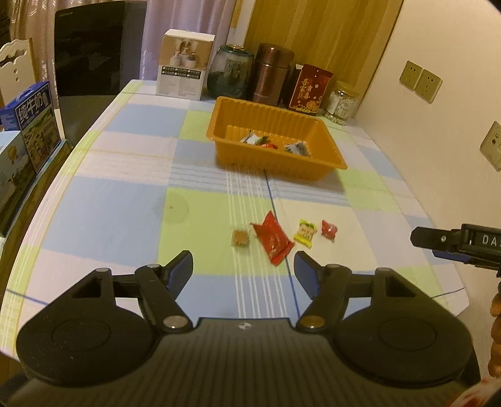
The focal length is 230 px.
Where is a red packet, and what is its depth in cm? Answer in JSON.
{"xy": [273, 239], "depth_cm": 31.4}
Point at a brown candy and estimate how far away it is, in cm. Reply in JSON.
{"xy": [240, 238], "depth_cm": 32.0}
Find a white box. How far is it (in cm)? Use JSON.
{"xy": [185, 66], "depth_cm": 54.2}
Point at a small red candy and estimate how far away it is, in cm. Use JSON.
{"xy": [329, 230], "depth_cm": 36.4}
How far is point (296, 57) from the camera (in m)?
0.669
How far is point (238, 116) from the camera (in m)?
0.549
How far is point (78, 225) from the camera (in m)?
0.269
